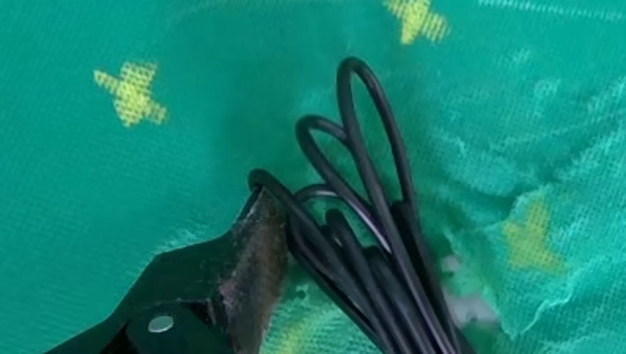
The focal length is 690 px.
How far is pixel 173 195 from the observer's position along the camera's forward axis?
0.543 feet

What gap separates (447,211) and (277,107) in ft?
0.16

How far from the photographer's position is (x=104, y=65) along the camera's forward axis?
0.552 feet

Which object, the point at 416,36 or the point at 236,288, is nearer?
the point at 236,288

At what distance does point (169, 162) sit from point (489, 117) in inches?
3.03

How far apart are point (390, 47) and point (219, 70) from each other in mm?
41

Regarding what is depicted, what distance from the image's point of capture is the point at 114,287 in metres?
0.16

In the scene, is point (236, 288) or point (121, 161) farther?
point (121, 161)

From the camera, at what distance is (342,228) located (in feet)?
0.52

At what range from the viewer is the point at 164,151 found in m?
0.17

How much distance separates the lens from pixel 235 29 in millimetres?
170

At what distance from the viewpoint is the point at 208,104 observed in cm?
16.8

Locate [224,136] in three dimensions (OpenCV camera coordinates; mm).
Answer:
(-20, -10, 167)

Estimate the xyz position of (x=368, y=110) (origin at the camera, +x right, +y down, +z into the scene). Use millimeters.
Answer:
(14, -16, 168)

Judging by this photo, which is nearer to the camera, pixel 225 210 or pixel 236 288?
pixel 236 288

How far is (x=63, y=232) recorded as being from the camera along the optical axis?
16.5 cm

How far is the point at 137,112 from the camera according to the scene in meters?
0.17

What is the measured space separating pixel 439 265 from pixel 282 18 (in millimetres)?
71

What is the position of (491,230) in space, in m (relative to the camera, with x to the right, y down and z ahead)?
(0.044, 0.013, 0.165)
